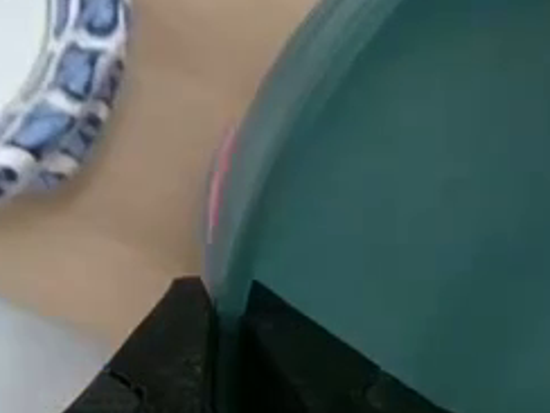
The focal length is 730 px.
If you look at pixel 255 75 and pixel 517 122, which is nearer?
pixel 517 122

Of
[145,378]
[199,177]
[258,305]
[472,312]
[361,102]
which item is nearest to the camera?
[145,378]

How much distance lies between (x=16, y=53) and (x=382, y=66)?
0.694ft

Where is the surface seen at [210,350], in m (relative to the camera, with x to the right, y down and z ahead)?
(-0.008, 0.017, 0.085)

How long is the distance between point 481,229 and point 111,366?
0.10m

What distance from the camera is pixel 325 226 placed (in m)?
0.14

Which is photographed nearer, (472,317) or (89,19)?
(472,317)

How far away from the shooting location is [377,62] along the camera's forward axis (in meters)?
0.13

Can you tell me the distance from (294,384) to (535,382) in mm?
113

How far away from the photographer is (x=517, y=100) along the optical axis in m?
0.15

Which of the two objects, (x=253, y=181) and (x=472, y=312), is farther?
(x=472, y=312)

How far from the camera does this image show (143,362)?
0.08m

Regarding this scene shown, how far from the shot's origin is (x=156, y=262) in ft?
1.08

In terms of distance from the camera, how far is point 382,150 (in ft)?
0.45

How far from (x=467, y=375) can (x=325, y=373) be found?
96mm

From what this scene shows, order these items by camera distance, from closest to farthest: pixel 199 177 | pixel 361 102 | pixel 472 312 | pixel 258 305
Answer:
pixel 258 305 < pixel 361 102 < pixel 472 312 < pixel 199 177

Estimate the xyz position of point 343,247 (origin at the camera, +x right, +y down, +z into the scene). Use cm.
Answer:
(1.2, 0.7, 14.0)

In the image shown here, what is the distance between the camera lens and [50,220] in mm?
315

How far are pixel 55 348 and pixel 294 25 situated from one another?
0.655 feet

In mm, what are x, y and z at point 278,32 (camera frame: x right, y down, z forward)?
(0, -87, 370)

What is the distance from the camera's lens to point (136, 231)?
1.079 feet

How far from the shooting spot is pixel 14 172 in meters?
0.25

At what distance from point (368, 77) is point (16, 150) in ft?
0.53
